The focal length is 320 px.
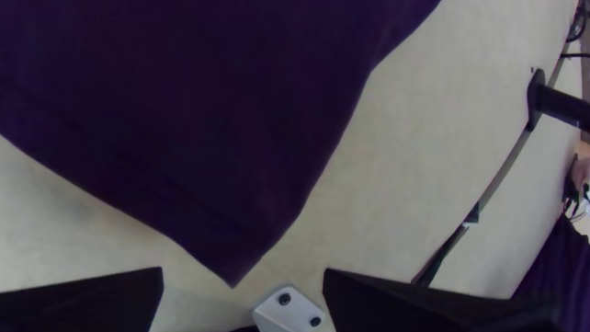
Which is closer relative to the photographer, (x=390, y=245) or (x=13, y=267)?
(x=13, y=267)

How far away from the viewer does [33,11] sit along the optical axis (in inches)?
2.81

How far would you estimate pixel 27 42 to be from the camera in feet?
0.243

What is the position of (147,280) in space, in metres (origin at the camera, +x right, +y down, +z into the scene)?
(-0.047, 0.037, 0.090)

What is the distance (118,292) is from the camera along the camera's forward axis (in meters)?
0.069

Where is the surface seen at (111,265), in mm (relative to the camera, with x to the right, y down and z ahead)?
(-80, 43, 118)

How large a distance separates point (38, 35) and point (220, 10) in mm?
67

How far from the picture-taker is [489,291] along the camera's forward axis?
38.4 cm

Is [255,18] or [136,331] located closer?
[136,331]

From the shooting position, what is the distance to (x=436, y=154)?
0.632 feet

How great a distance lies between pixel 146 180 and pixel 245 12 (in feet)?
0.248

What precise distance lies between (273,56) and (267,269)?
10.5 centimetres

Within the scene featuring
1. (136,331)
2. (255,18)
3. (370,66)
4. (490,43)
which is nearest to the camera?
(136,331)

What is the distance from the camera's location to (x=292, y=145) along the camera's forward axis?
0.140 metres

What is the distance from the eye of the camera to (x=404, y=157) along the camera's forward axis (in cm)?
17.9

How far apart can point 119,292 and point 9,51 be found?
9.2 cm

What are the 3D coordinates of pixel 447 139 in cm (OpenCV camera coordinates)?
(10.2, -1.9, 19.4)

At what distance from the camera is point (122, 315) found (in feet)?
0.230

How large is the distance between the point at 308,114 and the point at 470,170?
0.159 m

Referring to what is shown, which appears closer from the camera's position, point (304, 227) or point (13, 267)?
point (13, 267)

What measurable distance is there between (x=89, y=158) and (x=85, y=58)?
1.48 inches

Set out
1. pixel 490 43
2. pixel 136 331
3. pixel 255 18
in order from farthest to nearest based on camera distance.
pixel 490 43 → pixel 255 18 → pixel 136 331

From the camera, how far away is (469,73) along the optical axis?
185 millimetres
